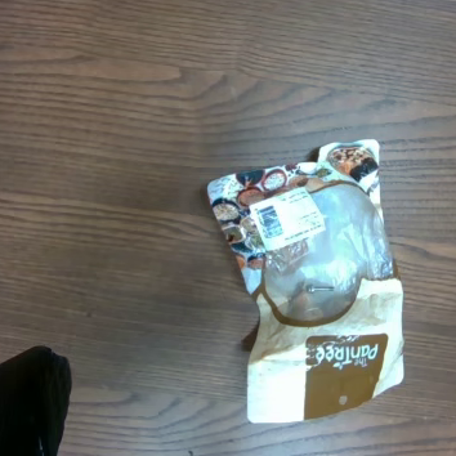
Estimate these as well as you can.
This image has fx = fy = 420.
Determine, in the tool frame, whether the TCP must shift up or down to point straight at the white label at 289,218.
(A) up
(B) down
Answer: B
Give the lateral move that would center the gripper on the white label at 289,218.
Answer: 1.9 cm right
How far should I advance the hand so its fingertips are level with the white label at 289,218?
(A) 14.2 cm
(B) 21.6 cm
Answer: B
